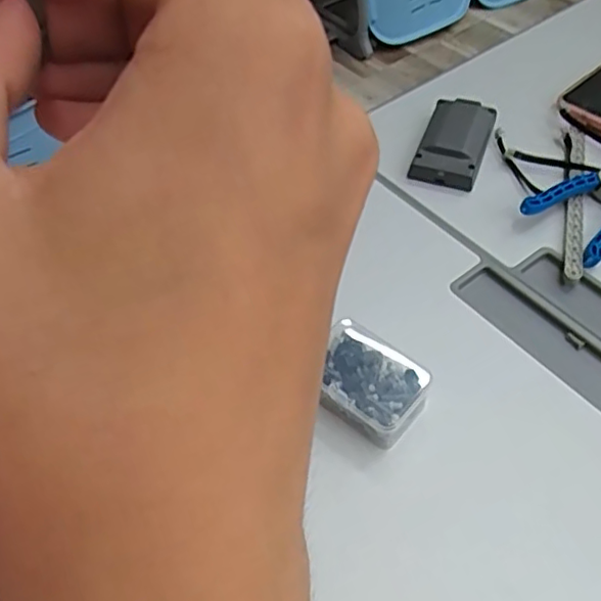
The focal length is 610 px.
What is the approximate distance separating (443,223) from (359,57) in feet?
4.37

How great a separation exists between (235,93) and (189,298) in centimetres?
3.0

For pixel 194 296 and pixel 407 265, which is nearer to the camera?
pixel 194 296

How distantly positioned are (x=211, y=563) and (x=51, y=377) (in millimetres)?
35

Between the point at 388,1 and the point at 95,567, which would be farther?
the point at 388,1

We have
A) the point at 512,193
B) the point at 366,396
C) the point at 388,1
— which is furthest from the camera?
the point at 388,1

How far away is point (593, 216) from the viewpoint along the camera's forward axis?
480 millimetres

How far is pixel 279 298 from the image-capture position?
3.65 inches

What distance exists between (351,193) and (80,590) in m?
0.08

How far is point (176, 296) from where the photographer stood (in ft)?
0.28

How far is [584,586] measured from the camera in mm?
323

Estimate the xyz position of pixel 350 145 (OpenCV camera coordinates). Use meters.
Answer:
(0.009, -0.027, 0.107)

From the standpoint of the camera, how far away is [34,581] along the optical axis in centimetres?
8.4

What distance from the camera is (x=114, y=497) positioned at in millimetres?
83

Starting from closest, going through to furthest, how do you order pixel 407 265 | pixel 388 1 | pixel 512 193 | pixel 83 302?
pixel 83 302 → pixel 407 265 → pixel 512 193 → pixel 388 1

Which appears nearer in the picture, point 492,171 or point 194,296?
point 194,296

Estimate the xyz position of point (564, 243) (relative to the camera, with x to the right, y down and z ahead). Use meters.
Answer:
(0.203, -0.044, 0.468)

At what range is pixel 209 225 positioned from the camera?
0.09 meters

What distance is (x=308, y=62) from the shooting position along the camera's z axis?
9.2cm

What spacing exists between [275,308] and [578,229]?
17.47 inches

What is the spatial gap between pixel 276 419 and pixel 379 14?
174.0 centimetres

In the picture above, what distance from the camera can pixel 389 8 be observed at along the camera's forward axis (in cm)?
163.8

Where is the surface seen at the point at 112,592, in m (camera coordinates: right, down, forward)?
(-0.026, 0.041, 0.084)
